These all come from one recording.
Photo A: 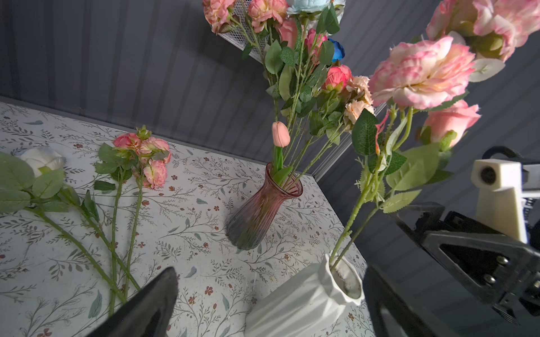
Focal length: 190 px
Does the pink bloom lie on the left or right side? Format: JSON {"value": "right"}
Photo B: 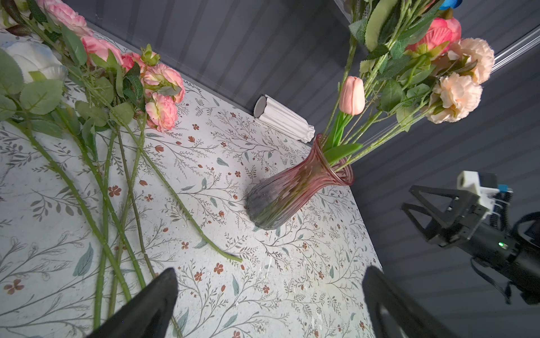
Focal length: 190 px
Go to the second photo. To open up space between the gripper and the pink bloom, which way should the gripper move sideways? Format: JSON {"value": "right"}
